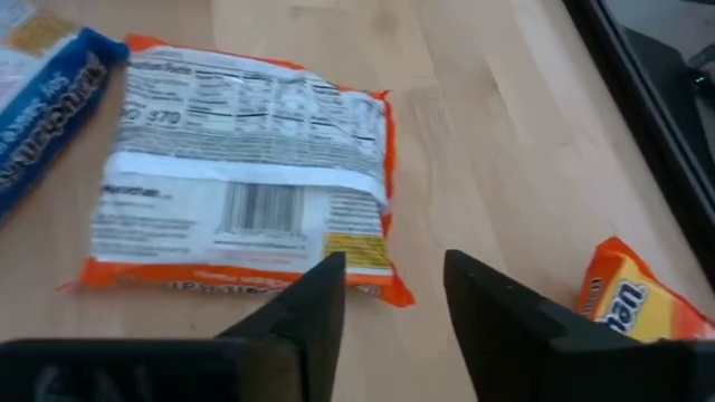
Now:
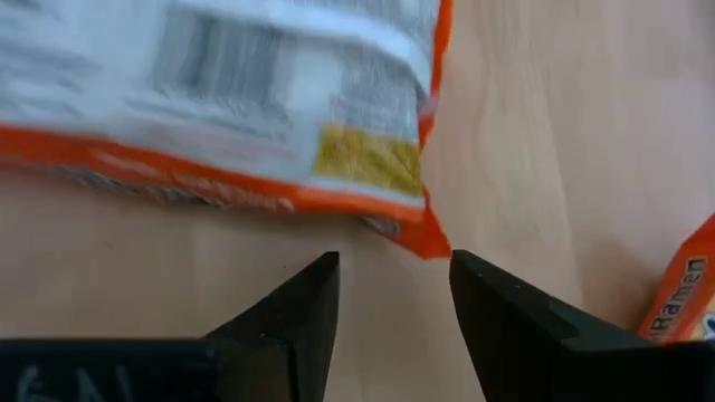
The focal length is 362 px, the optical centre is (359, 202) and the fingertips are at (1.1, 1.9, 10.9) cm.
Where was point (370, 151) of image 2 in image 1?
[354, 246]
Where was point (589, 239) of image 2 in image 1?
[521, 270]
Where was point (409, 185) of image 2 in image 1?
[381, 262]
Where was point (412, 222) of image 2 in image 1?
[387, 285]
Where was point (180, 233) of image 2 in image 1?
[239, 311]
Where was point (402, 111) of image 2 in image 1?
[370, 217]
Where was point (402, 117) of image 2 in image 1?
[371, 222]
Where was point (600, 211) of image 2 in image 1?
[527, 250]
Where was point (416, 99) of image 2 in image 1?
[377, 208]
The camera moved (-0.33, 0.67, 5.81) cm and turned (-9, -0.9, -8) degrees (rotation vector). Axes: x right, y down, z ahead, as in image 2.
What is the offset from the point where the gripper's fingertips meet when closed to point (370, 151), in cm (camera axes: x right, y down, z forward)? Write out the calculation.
Same point in image 1: (354, 246)
Lens distortion: small
Without the rotation = (354, 246) rotated by (9, 0.9, 8) degrees = (358, 188)
Shift in y = 188 - 151 = 37 px
Pixels from centre = 188 - 202 = -14 px
Depth = (focal length * move down - pixels from centre * move ahead) / shift = (362 * 0.67 - (-14) * 5.81) / 37 = (242.54 - (-81.34)) / 37 = 323.88 / 37 = 8.8 cm
Right of the camera = (x - centre x) * depth / focal length = (370 - 359) * 8.8 / 362 = 0.3 cm
Down from the camera = (y - centre y) * depth / focal length = (151 - 202) * 8.8 / 362 = -1.2 cm
From the fingertips = (right, down, depth) - fingertips = (0.3, -1.2, 8.8) - (1.1, 1.9, 10.9) = (-0.8, -3.1, -2.1) cm
If I closed now, would that point be between the fingertips? no
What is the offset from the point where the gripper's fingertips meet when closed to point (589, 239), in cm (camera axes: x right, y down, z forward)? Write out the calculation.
Same point in image 1: (521, 270)
Lens distortion: small
Without the rotation = (521, 270) rotated by (9, 0.9, 8) degrees = (517, 235)
Shift in x = 517 - 589 = -72 px
Pixels from centre = 517 - 359 = 158 px
Depth = (focal length * move right - pixels from centre * move ahead) / shift = (362 * (-0.33) - 158 * 5.81) / (-72) = (-119.46 - 917.98) / (-72) = -1037.44 / (-72) = 14.4 cm
Right of the camera ~ 9.3 cm
Down from the camera ~ 1.5 cm
From the fingertips = (right, down, depth) - fingertips = (9.3, 1.5, 14.4) - (1.1, 1.9, 10.9) = (8.2, -0.4, 3.5) cm
If I closed now, would that point be between the fingertips? no
